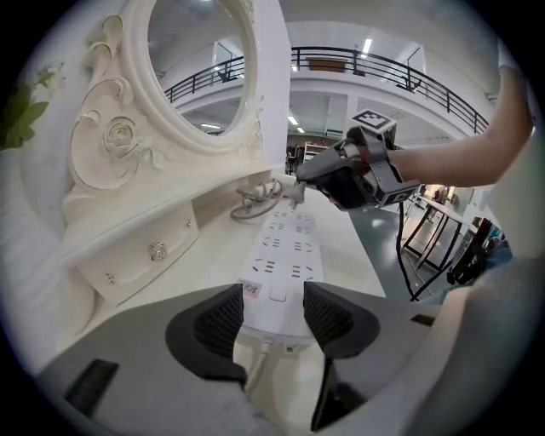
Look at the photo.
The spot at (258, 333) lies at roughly 8.6 centimetres from the camera.
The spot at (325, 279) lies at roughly 14.2 centimetres from the camera.
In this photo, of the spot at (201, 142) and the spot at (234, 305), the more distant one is the spot at (201, 142).
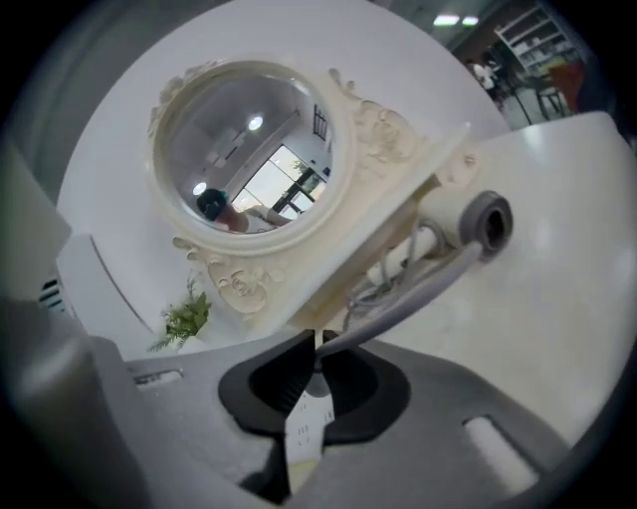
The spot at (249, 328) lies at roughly 39.0 centimetres from the camera.
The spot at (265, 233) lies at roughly 32.1 centimetres from the camera.
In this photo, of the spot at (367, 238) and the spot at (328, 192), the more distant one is the spot at (328, 192).
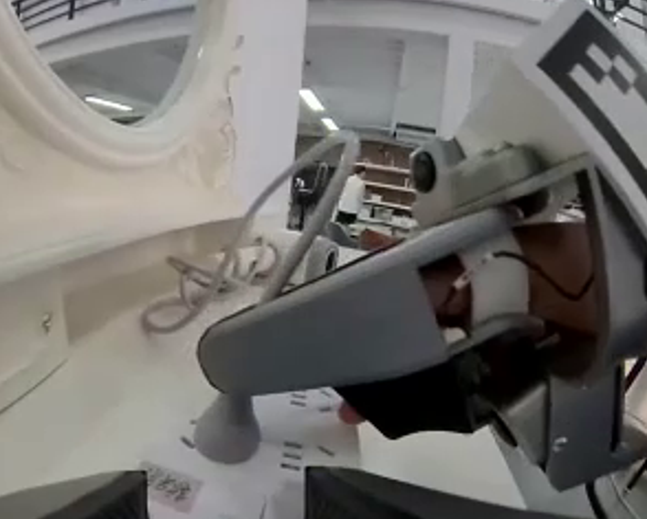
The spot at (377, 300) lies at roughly 9.0 centimetres from the camera.
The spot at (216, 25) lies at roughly 51.0 centimetres from the camera.
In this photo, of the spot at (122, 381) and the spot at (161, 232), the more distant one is the spot at (161, 232).
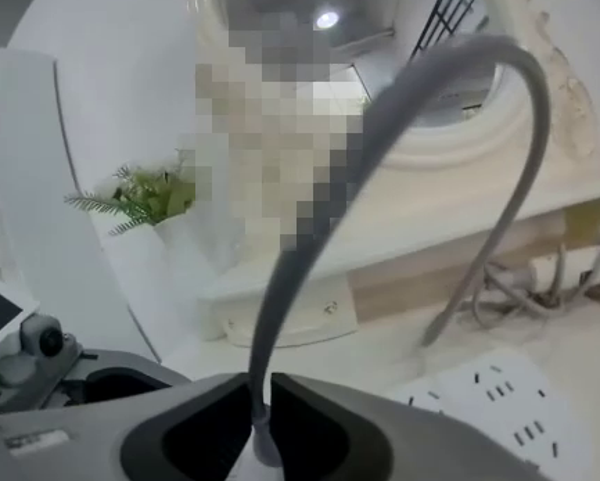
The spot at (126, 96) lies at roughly 33.8 centimetres from the camera.
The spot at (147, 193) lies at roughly 25.7 centimetres from the camera.
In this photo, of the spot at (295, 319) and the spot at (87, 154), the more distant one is the spot at (87, 154).
